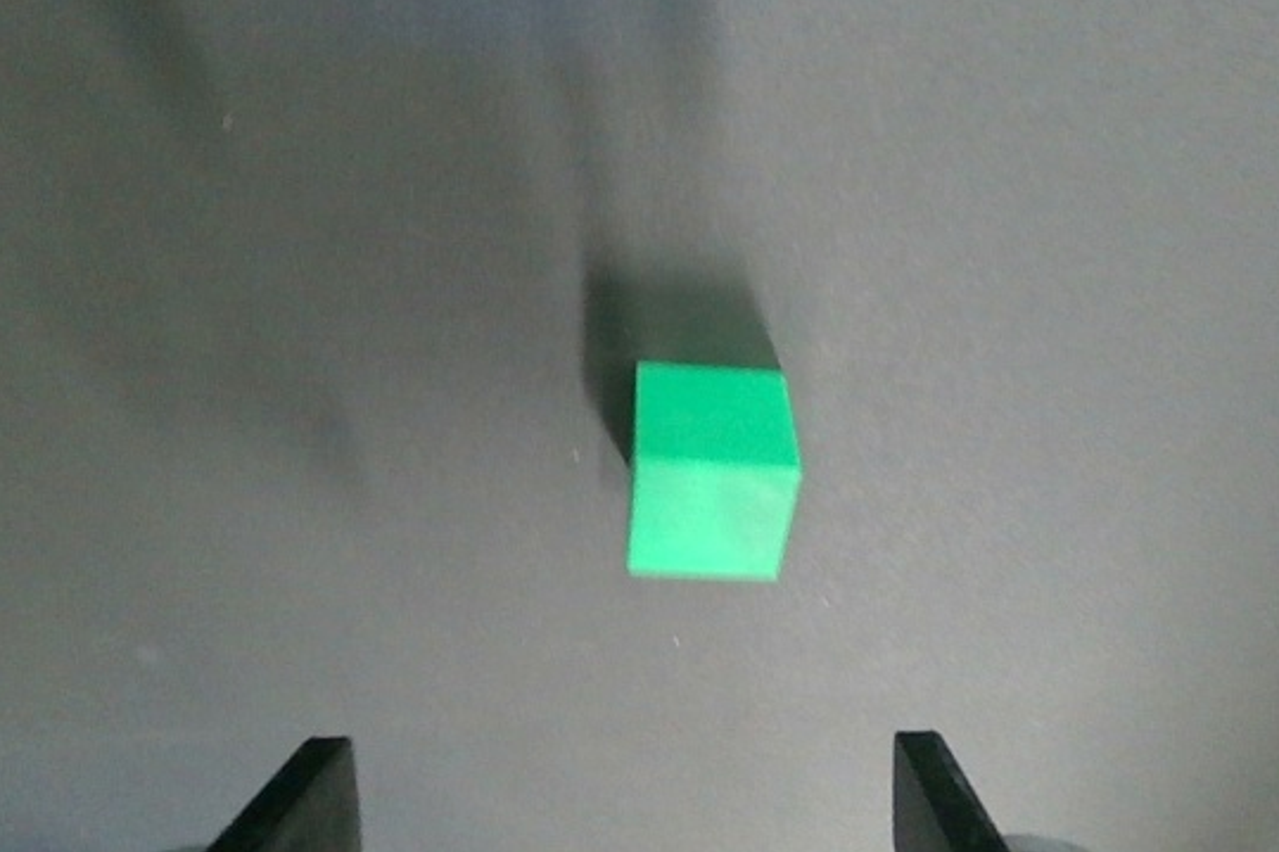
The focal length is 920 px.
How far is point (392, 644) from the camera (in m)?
0.28
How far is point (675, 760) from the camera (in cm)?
32.6
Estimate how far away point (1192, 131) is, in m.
0.18
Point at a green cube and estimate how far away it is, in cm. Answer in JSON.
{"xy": [713, 449], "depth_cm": 19.6}
